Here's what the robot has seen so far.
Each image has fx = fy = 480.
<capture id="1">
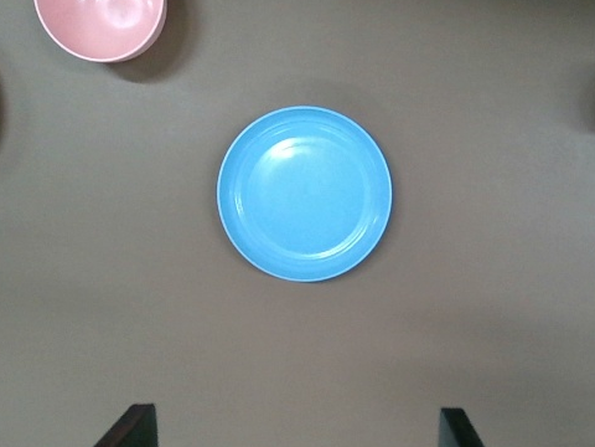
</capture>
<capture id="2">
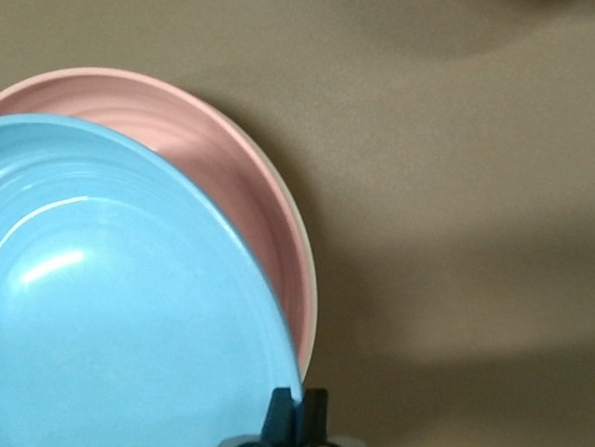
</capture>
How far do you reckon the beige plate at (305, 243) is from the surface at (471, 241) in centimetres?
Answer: 7.5
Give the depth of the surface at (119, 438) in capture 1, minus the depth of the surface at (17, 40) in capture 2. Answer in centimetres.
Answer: -14.4
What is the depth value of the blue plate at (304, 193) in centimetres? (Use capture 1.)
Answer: 56.4
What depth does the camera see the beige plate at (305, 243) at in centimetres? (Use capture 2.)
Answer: 20.9
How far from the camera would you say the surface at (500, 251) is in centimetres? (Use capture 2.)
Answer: 20.7
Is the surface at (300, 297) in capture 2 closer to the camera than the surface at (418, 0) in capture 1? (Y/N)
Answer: Y
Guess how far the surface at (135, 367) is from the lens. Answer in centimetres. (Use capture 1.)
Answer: 60.9
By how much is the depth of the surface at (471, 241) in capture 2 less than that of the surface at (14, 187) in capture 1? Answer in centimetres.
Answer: 39.1
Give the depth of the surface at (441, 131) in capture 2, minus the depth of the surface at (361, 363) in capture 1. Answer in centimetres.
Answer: -37.2
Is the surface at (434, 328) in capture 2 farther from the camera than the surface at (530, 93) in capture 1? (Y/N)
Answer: N
